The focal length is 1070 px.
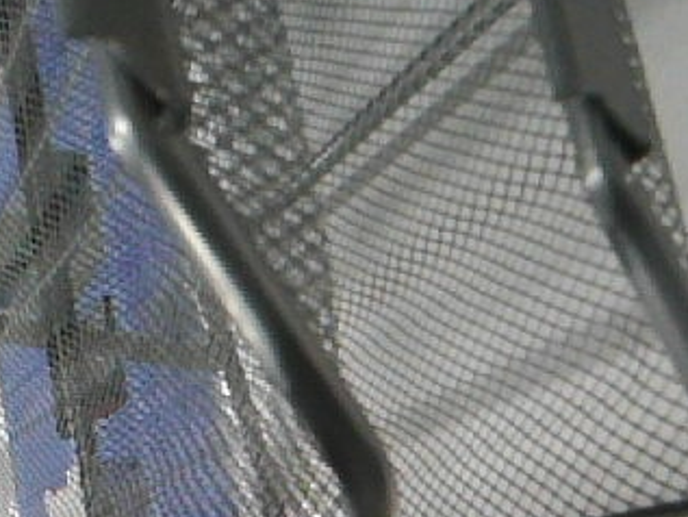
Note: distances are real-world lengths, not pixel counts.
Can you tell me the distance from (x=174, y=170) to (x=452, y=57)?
164 mm

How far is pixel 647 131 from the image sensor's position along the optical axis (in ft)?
0.420

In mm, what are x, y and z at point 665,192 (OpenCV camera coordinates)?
(40, -8, 133)

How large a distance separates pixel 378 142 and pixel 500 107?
5.1cm

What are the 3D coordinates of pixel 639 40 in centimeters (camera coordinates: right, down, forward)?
(6.0, -4.4, 22.1)

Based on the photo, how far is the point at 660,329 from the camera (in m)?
0.137

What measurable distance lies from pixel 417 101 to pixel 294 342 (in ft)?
0.569

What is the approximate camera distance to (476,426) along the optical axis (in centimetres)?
26.8

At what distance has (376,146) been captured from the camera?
288mm

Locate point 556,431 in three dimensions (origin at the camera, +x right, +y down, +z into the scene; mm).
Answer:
(49, 40, 243)

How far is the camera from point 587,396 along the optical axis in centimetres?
23.6

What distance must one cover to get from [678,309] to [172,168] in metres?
0.069

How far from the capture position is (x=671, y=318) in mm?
135

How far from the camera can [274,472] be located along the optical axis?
174mm

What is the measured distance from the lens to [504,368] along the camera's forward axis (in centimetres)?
25.4

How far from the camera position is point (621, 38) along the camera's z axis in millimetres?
135
